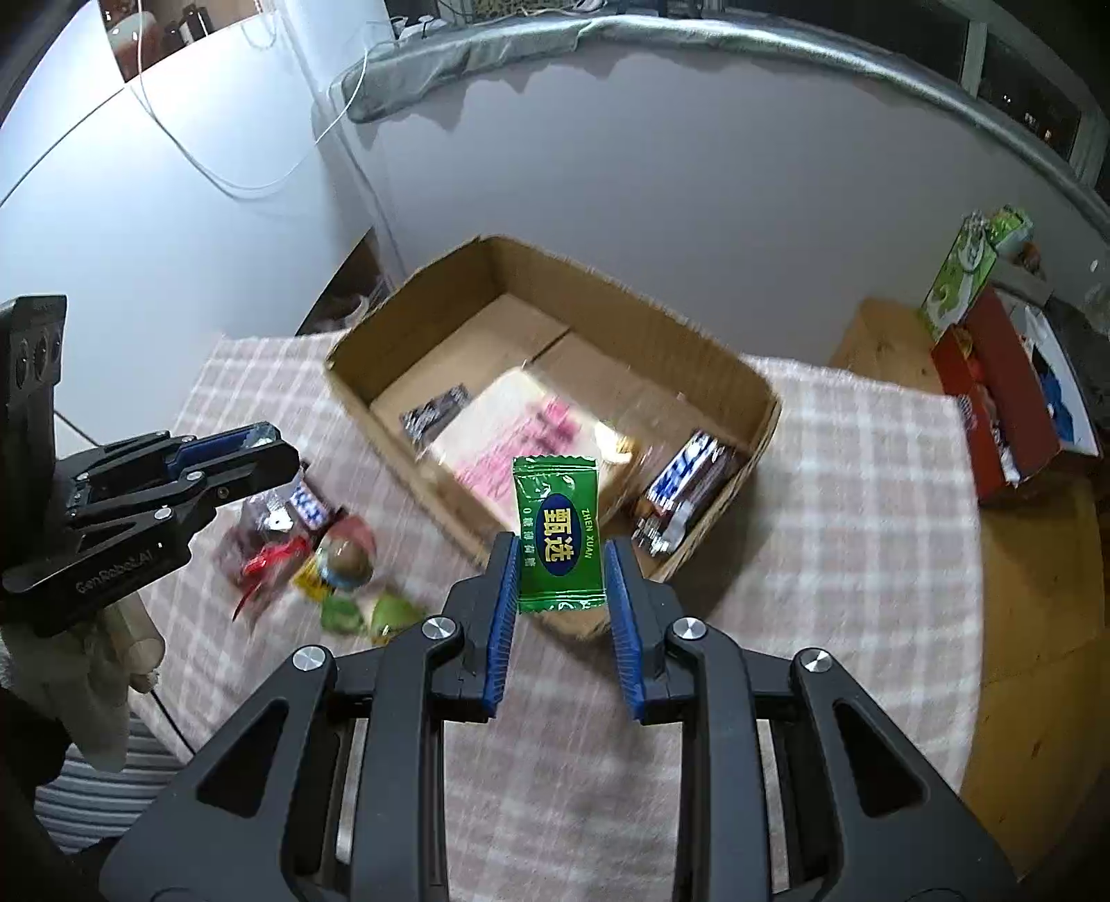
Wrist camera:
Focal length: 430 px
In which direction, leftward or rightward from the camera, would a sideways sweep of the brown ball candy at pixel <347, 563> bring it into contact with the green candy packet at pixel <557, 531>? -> Rightward
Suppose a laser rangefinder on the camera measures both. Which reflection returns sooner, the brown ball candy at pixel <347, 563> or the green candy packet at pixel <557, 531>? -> The green candy packet
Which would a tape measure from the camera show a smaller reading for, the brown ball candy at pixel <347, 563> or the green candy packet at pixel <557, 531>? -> The green candy packet
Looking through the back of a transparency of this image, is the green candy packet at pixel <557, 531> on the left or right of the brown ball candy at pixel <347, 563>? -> Left
